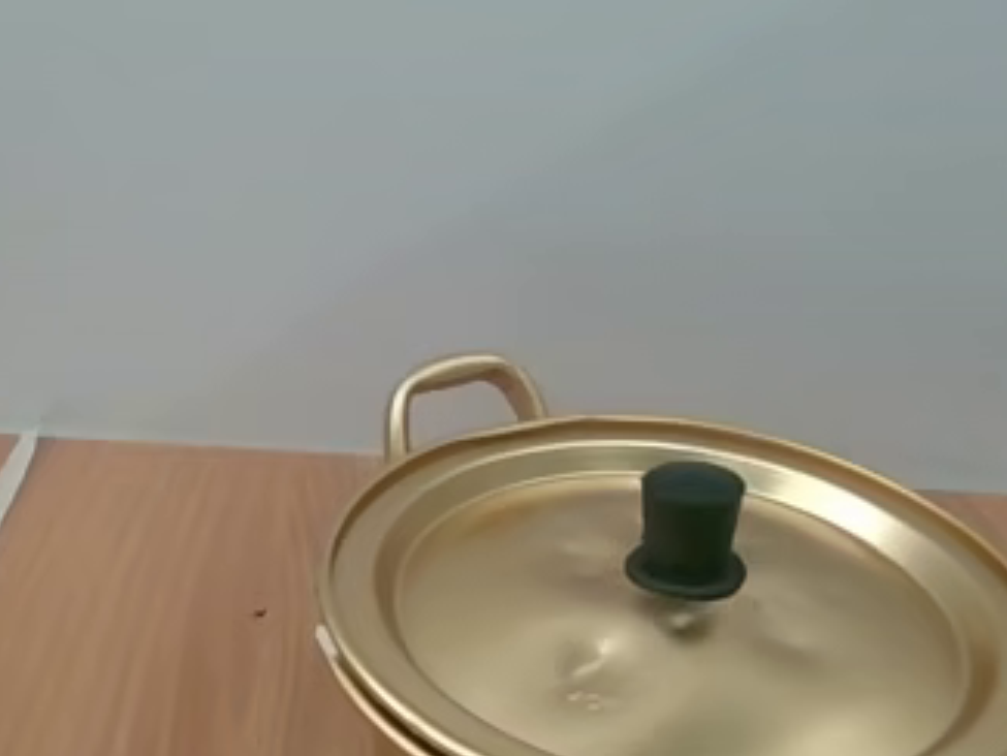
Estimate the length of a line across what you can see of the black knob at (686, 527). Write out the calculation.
Physical size ~ 3.1 cm
Opposite edges: (686, 463), (686, 599)
Apparent size = 599 - 463 = 136 px
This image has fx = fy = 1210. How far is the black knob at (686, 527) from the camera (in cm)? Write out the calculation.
Depth = focal length * physical size / apparent size = 1210 * 3.1 / 136 = 27.6 cm
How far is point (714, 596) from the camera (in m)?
0.275
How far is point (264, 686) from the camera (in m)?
0.365
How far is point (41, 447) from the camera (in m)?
0.487
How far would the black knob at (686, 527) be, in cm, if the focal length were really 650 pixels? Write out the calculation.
Depth = focal length * physical size / apparent size = 650 * 3.1 / 136 = 14.8 cm
